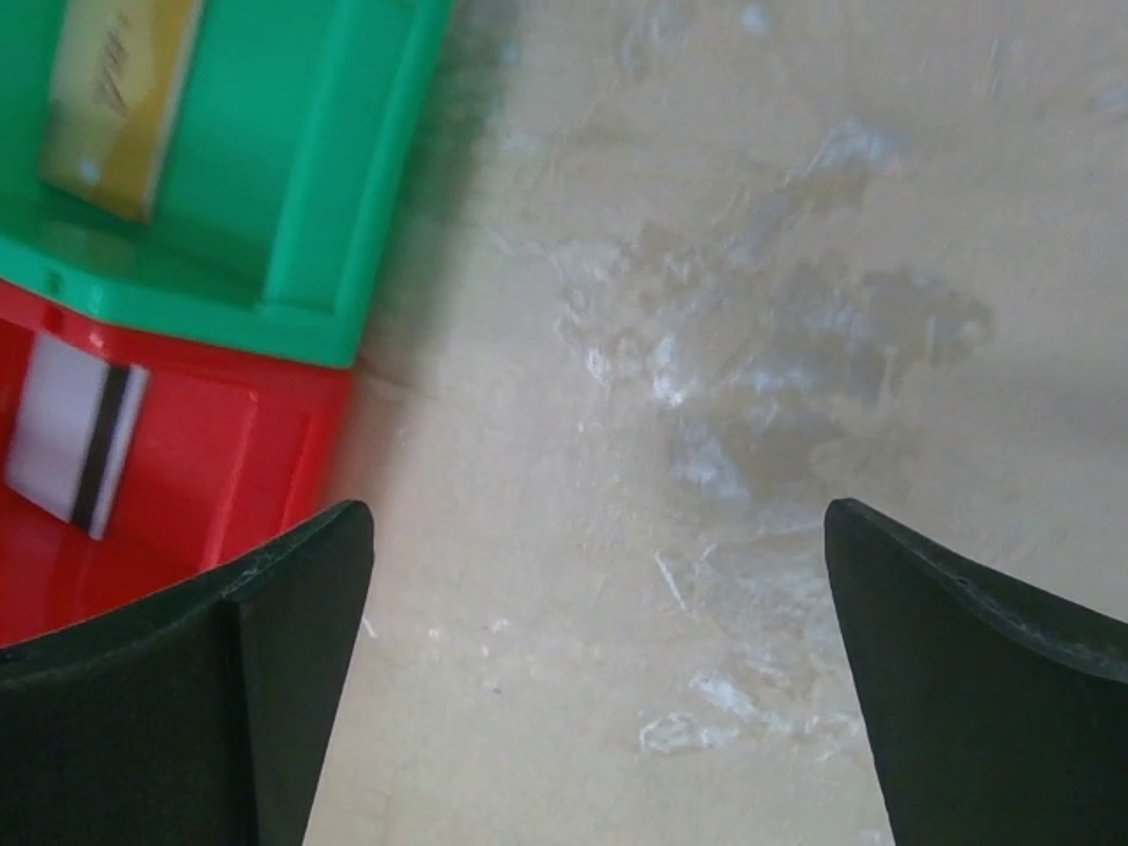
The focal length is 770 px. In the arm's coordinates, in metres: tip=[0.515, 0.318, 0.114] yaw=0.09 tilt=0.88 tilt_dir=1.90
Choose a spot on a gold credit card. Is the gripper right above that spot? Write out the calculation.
Gold credit card: at (104, 96)
Spot straight below the gripper: (683, 470)
Offset right in the picture: about -0.210 m
Offset up in the picture: about 0.133 m
Picture right, in the arm's axes = (cos(yaw), sin(yaw)) = (cos(0.09), sin(0.09)) = (0.996, 0.090)
Picture up, in the arm's axes = (-sin(yaw), cos(yaw)) = (-0.090, 0.996)
Move = offset right * picture right + offset up * picture up = -0.210 * (0.996, 0.090) + 0.133 * (-0.090, 0.996) = (-0.221, 0.114) m
Target = tip + move = (0.515, 0.318) + (-0.221, 0.114) = (0.294, 0.432) m
Distance to move = sqrt((-0.221)^2 + 0.114^2) = 0.249 m
Lined up (within 0.02 m)? 0.249 >= 0.02, so no
